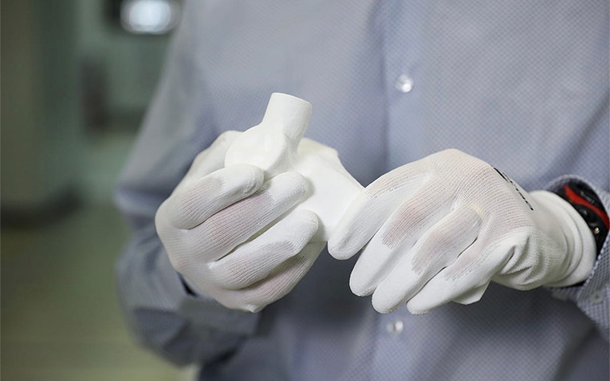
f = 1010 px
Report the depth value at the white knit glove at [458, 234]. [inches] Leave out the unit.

26.4

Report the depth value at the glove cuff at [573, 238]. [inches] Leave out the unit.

29.6

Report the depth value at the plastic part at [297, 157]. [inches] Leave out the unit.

28.6

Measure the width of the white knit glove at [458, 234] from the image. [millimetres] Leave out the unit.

102

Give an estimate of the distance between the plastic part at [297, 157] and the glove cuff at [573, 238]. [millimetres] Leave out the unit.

215

